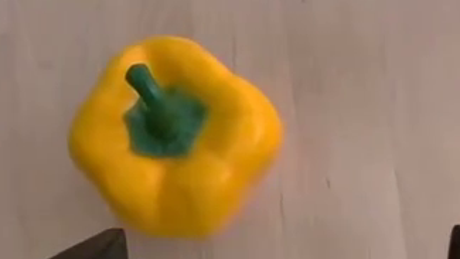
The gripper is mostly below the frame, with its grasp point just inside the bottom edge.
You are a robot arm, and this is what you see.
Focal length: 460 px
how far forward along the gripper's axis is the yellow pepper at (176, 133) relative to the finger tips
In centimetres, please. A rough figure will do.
5 centimetres.
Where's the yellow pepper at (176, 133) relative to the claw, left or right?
Left.
